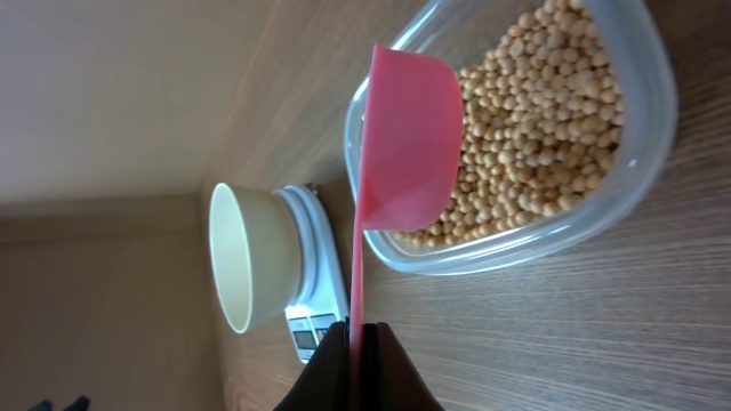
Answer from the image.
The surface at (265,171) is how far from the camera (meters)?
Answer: 0.590
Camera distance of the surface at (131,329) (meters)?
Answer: 0.995
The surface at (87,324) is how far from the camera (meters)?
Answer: 0.952
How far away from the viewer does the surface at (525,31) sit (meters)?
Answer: 0.171
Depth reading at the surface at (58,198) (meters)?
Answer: 0.961
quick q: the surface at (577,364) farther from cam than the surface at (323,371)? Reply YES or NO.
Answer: YES
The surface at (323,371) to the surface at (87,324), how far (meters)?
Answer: 1.167
